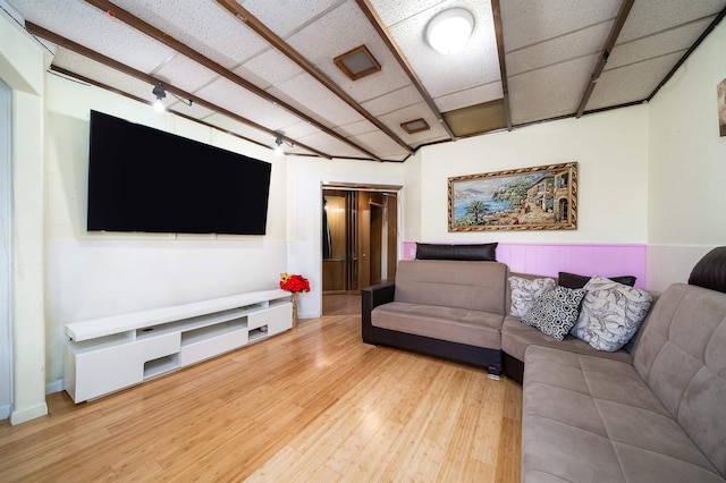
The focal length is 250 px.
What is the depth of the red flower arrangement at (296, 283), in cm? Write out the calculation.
Opposite edges: (279, 281), (310, 284)
Real span ≈ 40.8 cm
Span in pixels = √((310 − 279)² + (284 − 281)²) = 31 px
Depth = focal length × real span / span in pixels = 250 × 40.8 / 31 = 329.0 cm
